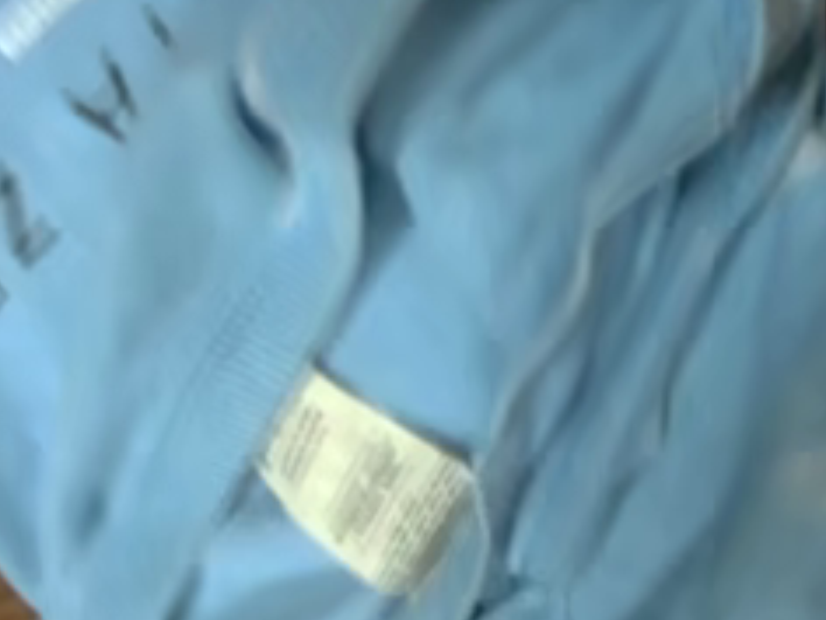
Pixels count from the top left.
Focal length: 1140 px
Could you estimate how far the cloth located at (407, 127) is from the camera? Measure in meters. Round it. 0.17 meters
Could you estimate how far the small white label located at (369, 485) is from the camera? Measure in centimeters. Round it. 18 centimeters
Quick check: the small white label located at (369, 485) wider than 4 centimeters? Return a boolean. false
